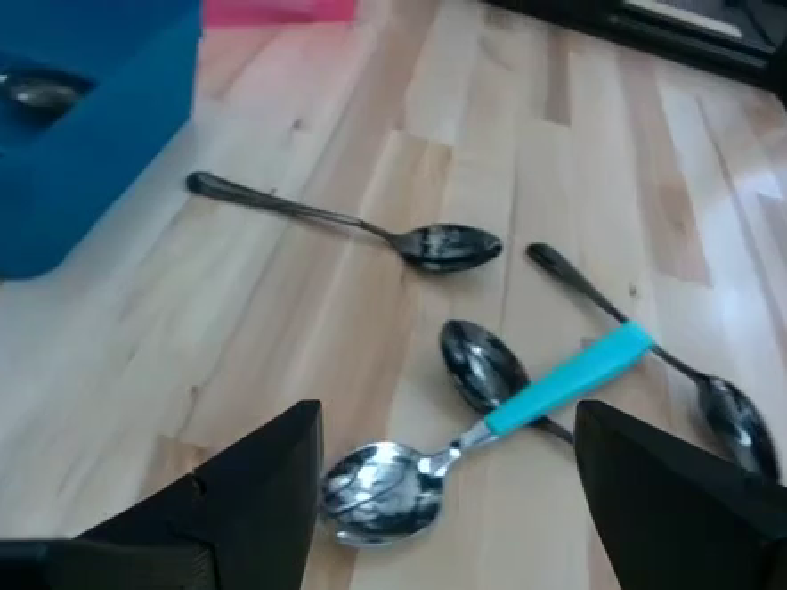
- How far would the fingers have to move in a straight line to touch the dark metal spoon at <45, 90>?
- 12.7in
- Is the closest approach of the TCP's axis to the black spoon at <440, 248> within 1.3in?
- yep
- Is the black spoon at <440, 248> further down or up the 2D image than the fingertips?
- up
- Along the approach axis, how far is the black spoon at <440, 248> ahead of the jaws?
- 7.9in
